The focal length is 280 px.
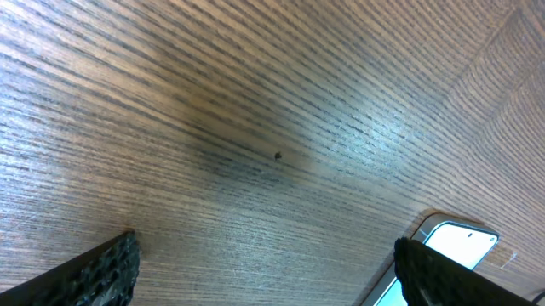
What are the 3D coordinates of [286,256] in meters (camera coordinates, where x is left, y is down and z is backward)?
(-0.006, 0.048, -0.129)

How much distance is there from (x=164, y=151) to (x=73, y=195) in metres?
0.030

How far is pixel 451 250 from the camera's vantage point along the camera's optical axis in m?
0.164

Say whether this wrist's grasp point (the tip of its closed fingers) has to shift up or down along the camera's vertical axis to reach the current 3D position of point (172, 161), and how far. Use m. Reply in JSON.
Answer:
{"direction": "up", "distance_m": 0.031}

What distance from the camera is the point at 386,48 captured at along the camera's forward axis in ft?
0.317

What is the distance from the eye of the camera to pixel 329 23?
86 millimetres

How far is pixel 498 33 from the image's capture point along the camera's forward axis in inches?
4.37

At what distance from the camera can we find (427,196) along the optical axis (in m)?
0.145

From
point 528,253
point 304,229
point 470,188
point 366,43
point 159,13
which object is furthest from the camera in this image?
point 528,253

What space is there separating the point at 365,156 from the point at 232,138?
5.8 cm

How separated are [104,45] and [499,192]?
0.214m

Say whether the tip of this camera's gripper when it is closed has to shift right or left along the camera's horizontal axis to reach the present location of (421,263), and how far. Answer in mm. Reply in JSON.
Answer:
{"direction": "right", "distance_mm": 46}

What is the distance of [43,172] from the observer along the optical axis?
0.078 metres

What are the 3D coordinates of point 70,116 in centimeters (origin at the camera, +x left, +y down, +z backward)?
(5.5, -1.0, -7.4)

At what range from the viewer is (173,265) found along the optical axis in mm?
109

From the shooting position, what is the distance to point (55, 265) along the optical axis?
3.61 inches

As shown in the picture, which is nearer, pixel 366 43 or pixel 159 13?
pixel 159 13

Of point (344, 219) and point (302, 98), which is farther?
point (344, 219)

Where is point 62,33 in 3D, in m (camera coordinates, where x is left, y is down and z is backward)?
(0.050, -0.029, -0.065)

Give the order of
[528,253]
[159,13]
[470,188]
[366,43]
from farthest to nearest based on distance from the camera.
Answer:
[528,253] > [470,188] > [366,43] > [159,13]

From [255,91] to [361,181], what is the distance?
65 millimetres

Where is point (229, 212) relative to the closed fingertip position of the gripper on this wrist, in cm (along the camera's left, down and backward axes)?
(1.6, -1.1, -1.1)

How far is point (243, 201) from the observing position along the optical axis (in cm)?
10.6

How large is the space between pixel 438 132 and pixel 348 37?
6.8 centimetres

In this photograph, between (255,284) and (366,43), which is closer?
(366,43)

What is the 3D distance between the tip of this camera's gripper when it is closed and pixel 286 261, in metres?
0.040
